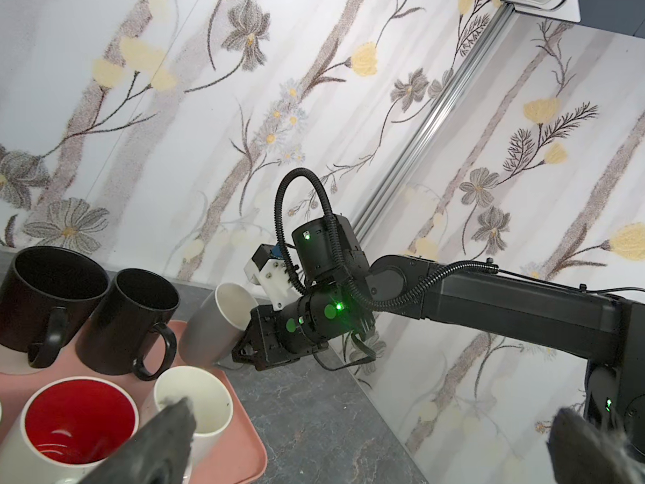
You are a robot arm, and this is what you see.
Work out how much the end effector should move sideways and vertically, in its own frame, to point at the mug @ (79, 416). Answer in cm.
The in-plane displacement from the gripper axis to the mug @ (79, 416) amounts to 26.5 centimetres to the left and 21.5 centimetres down.
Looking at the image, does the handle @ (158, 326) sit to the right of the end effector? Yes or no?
No
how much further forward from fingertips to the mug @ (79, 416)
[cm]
Approximately 16.1 centimetres.
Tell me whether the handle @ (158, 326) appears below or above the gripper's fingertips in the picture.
In the picture, the handle @ (158, 326) is above the gripper's fingertips.
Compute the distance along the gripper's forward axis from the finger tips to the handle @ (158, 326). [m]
About 0.282 metres along the axis.
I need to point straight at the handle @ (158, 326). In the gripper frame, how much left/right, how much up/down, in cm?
The sideways and vertical offset from the gripper's axis to the handle @ (158, 326) is 25.6 centimetres to the left and 22.5 centimetres down.
